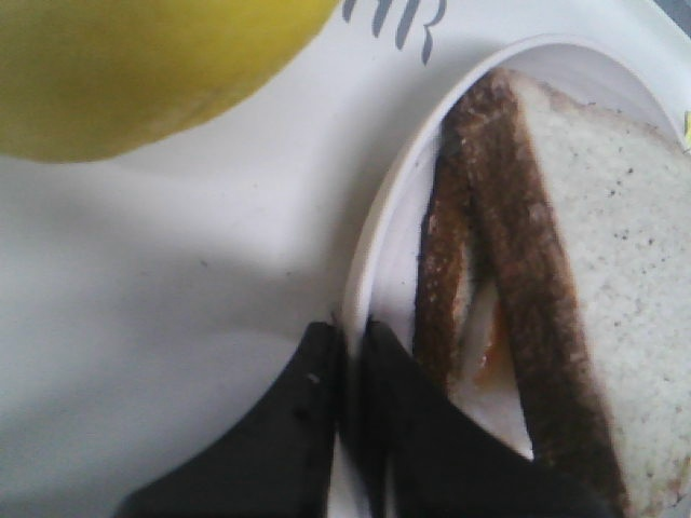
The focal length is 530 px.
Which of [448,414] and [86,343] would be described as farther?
[86,343]

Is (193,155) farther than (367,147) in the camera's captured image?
No

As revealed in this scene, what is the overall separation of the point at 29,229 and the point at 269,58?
0.191ft

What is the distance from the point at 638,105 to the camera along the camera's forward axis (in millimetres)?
198

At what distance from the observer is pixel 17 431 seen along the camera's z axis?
9.8 centimetres

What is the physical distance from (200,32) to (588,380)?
0.111 meters

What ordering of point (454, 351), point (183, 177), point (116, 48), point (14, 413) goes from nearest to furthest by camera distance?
point (116, 48)
point (14, 413)
point (183, 177)
point (454, 351)

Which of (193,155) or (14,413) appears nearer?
(14,413)

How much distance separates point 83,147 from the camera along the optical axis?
0.275 feet

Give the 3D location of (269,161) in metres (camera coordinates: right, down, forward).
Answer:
(-0.020, -0.019, 0.137)

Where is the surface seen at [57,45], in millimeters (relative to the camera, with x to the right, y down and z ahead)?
(-34, -22, 63)

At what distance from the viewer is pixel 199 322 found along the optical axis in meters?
0.122

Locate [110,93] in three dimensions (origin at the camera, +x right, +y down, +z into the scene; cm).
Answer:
(-3.1, -1.9, 7.0)

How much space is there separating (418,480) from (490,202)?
0.091m

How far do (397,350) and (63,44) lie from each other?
0.244 ft

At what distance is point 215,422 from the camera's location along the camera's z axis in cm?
12.2

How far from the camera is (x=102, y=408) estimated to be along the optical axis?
0.108 metres

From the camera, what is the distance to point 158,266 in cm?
11.6

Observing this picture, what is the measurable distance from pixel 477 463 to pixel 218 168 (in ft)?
0.290

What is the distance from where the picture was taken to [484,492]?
61mm

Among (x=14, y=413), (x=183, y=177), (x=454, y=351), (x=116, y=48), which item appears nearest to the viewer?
(x=116, y=48)

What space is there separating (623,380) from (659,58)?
23.4cm

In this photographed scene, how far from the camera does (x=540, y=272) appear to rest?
0.131 m
